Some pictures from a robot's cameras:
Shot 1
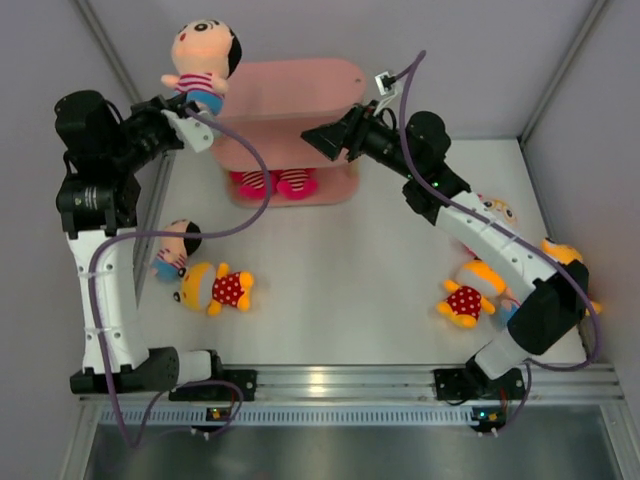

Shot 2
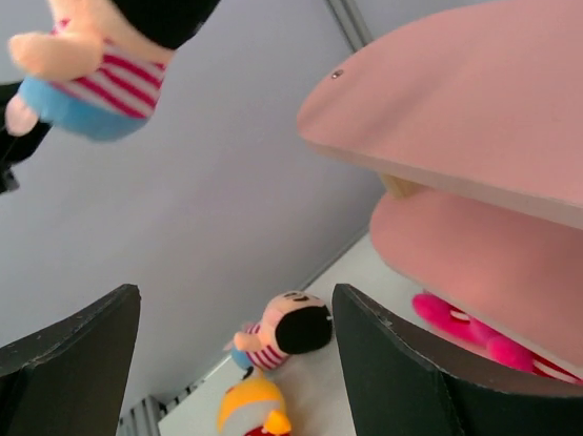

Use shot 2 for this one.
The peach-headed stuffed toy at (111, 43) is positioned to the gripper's left.
